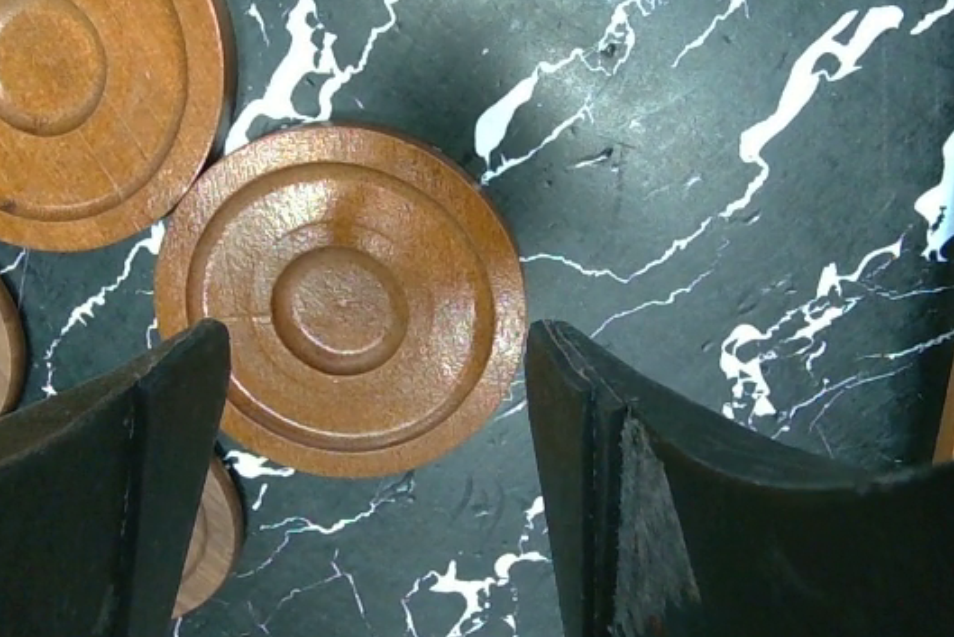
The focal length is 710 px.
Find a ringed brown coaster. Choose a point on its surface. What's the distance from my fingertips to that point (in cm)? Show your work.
Where the fingertips would meet: pixel (375, 332), depth ≈ 14.9 cm
Ringed brown coaster: pixel (359, 271), depth ≈ 20.7 cm
Forward = object depth - fingertip depth = 20.7 - 14.9 = 5.8 cm
Right of the fingertips ≈ -0.8 cm
Down from the fingertips ≈ -1.1 cm
Straight-line distance = sqrt(forward^2 + right^2 + down^2) = sqrt(5.8^2 + (-0.8)^2 + (-1.1)^2) = 6.0 cm
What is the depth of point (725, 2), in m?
0.185
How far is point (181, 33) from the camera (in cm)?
18.9
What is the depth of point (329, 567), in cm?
24.6
